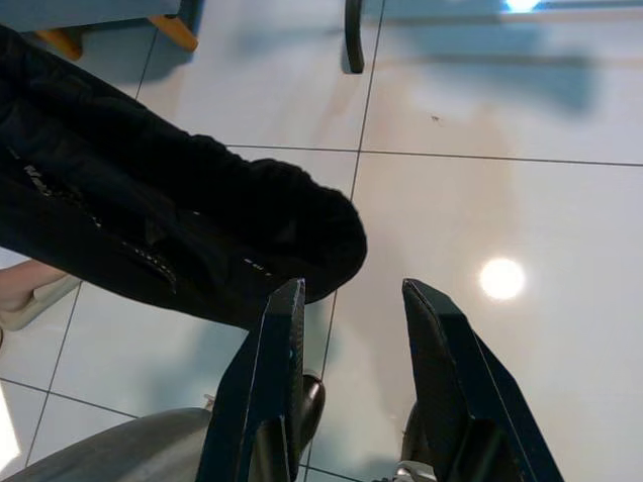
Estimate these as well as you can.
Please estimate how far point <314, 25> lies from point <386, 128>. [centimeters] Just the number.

31.7

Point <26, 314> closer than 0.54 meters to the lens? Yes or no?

no

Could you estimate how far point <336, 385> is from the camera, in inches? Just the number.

28.2

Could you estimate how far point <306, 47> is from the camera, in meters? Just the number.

0.912

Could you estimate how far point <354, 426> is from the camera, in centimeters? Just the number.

69.2

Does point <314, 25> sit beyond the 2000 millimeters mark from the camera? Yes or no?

no

